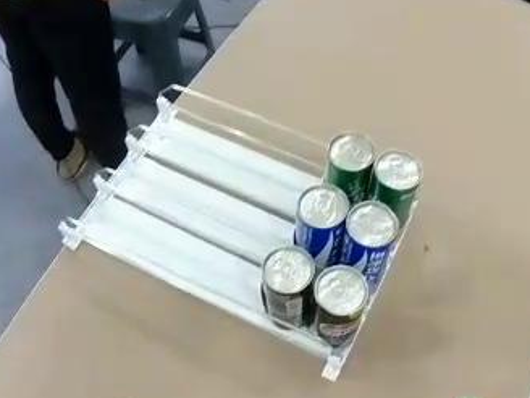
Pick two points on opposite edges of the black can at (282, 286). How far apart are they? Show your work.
Real size ≈ 4.7 cm
Edges: (262, 286), (311, 286)
Size in pixels = 311 - 262 = 49 px
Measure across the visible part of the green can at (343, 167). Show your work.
Real size ≈ 4.8 cm
Edges: (326, 165), (371, 171)
Size in pixels = √((371 - 326)² + (171 - 165)²) = 45 px
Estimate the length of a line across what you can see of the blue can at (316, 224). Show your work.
Real size ≈ 4.8 cm
Edges: (296, 221), (343, 230)
Size in pixels = √((343 - 296)² + (230 - 221)²) = 48 px
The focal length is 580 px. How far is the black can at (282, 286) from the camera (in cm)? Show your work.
Distance from the camera = focal length · real size / size in pixels = 580 · 4.7 / 49 = 55.6 cm
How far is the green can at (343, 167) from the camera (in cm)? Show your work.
Distance from the camera = focal length · real size / size in pixels = 580 · 4.8 / 45 = 61.9 cm
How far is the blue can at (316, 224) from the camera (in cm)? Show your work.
Distance from the camera = focal length · real size / size in pixels = 580 · 4.8 / 48 = 58.0 cm
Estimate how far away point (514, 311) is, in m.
0.680
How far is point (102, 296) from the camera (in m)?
0.676
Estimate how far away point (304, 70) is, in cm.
85.4
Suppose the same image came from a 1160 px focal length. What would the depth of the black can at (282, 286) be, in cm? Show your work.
Distance from the camera = focal length · real size / size in pixels = 1160 · 4.7 / 49 = 111.3 cm
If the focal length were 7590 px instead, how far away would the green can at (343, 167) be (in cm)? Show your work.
Distance from the camera = focal length · real size / size in pixels = 7590 · 4.8 / 45 = 809.6 cm
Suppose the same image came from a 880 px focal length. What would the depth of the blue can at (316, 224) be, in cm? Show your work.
Distance from the camera = focal length · real size / size in pixels = 880 · 4.8 / 48 = 88.0 cm
